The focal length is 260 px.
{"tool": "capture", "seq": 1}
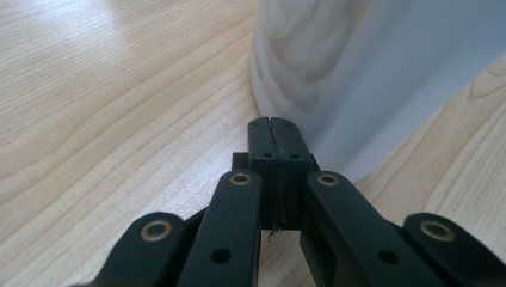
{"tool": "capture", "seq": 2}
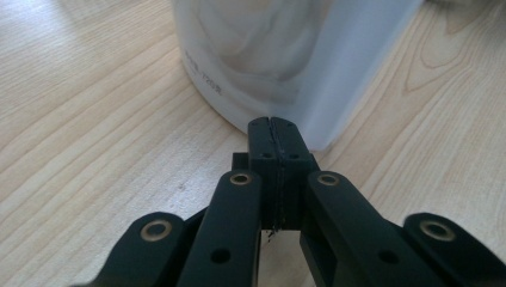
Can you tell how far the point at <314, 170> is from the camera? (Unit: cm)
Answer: I'd estimate 8.6 cm.
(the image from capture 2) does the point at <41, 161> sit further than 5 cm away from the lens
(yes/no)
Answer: yes
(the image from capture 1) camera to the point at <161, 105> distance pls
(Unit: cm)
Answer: It's 12.9 cm away.
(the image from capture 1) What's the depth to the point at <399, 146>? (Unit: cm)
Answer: Somewhere near 13.2 cm.
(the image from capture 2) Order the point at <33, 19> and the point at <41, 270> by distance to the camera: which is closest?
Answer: The nearer one is the point at <41, 270>.
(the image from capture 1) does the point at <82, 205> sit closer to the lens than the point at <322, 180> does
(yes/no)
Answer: no
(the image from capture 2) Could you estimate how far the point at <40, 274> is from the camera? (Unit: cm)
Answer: Around 10.0 cm.
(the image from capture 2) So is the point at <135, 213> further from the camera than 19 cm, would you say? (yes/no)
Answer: no
